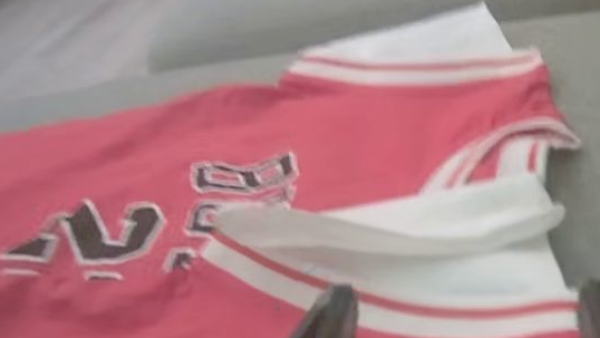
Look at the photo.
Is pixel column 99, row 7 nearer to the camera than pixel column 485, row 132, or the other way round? pixel column 485, row 132
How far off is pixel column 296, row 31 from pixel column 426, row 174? 42.1 centimeters
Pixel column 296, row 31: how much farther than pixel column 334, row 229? 43.8 centimeters
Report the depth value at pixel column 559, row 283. 16.7 centimeters
